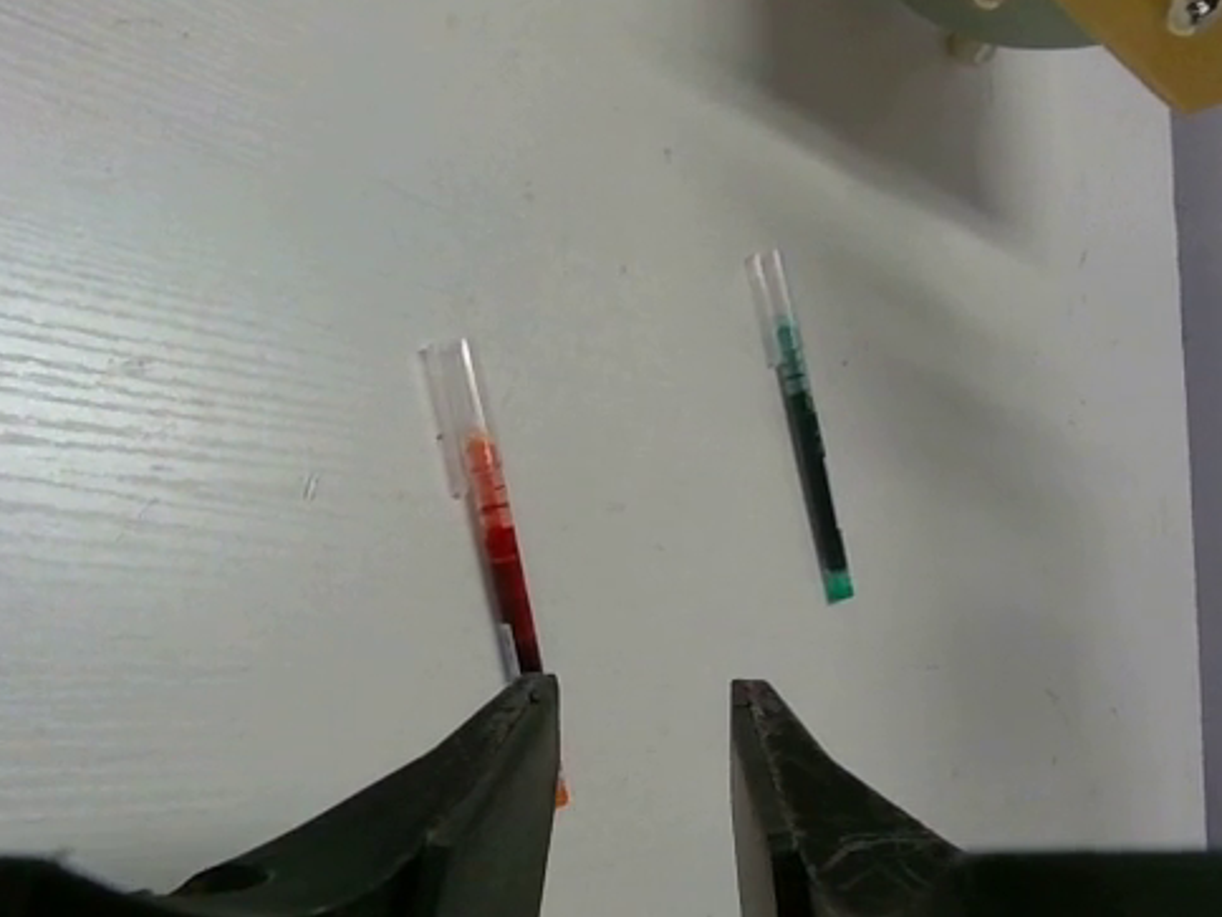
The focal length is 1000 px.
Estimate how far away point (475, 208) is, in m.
0.299
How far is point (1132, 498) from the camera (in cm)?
62.9
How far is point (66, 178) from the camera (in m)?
0.223
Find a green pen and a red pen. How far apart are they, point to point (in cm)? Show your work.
Green pen: at (766, 274), depth ≈ 39.1 cm
Red pen: at (470, 445), depth ≈ 28.9 cm
Difference in the image plane ≈ 12.6 cm
Depth difference = 39.1 − 28.9 = 10.2 cm
Straight-line distance = √(difference in the image plane² + depth difference²) = √(12.6² + 10.2²) = 16.2 cm
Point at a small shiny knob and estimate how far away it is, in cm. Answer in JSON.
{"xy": [1198, 16], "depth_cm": 35.7}
